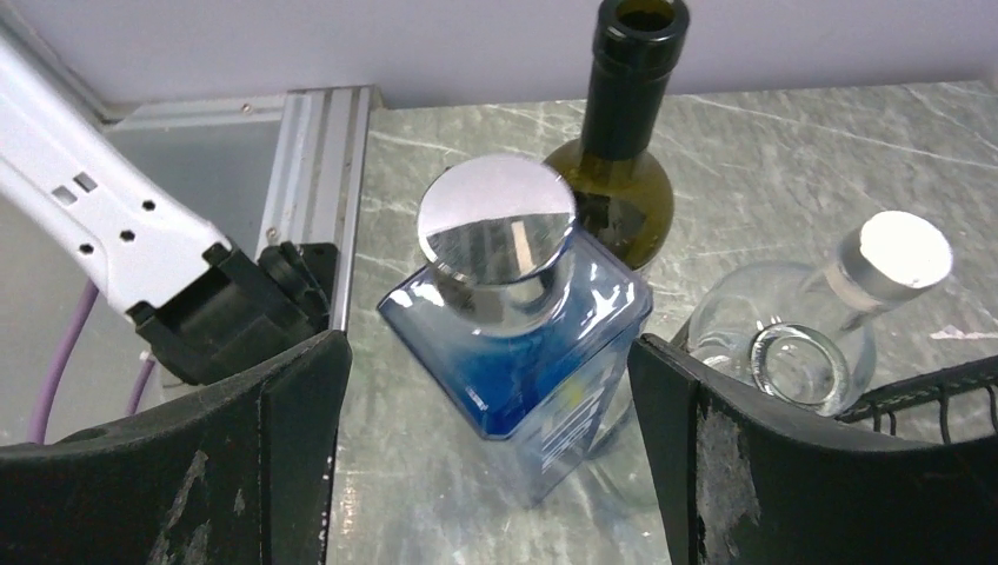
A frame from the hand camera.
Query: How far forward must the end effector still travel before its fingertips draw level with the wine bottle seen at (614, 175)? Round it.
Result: Approximately 4 in
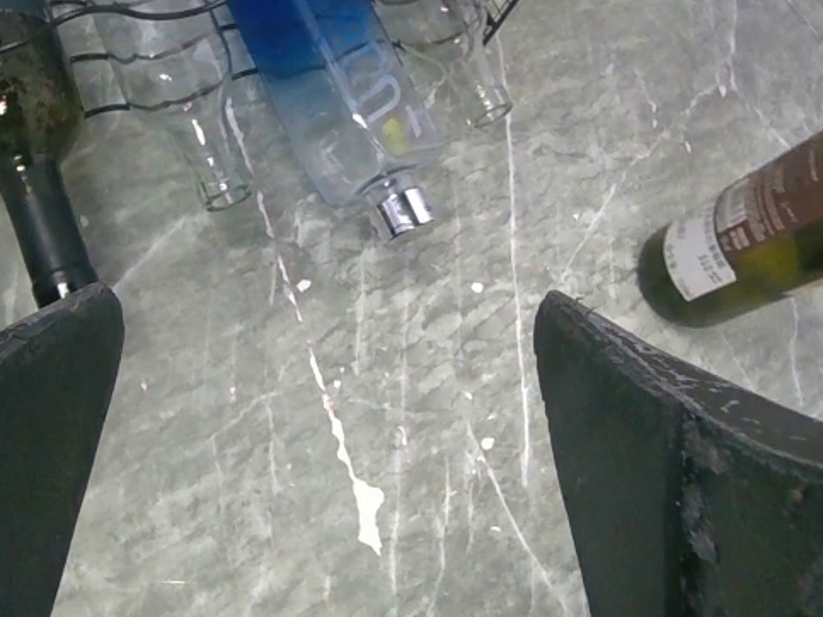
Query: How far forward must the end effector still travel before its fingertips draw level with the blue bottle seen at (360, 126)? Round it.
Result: Approximately 8 in
